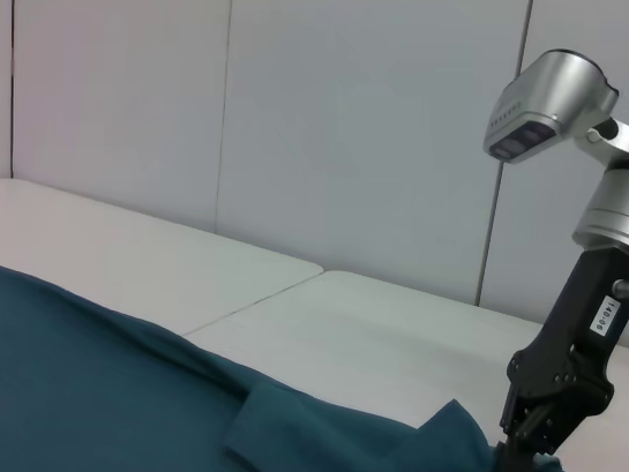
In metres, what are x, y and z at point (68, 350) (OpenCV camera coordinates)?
(-0.194, 0.090, 0.561)

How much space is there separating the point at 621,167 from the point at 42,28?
0.851 metres

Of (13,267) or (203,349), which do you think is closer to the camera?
(203,349)

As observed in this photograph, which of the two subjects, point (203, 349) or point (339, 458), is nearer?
point (339, 458)

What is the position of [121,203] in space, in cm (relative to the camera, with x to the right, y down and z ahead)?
(-27.8, -4.7, 101.7)

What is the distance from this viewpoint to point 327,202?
879 mm

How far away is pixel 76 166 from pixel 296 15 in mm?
410

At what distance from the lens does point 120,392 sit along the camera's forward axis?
1.664 ft

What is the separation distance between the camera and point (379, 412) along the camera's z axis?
21.02 inches

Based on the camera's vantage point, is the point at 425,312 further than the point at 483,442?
Yes

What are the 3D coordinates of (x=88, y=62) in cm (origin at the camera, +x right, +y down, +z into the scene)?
(-31.8, -24.4, 99.6)

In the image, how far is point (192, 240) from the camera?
0.905 meters

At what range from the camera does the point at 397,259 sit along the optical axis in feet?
2.794

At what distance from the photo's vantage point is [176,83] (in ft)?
3.097

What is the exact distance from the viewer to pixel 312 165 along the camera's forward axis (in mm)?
880

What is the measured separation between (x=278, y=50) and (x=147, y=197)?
29.0 centimetres

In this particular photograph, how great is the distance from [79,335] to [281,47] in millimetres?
451

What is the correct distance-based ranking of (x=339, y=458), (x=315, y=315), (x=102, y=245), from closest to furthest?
(x=339, y=458)
(x=315, y=315)
(x=102, y=245)

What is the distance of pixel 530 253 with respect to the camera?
78.2cm

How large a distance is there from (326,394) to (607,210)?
0.813 feet

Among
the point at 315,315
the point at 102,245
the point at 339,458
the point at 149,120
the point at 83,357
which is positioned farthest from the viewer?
the point at 149,120

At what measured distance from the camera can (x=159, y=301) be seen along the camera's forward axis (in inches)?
27.30

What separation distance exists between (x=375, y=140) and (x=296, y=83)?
0.125m
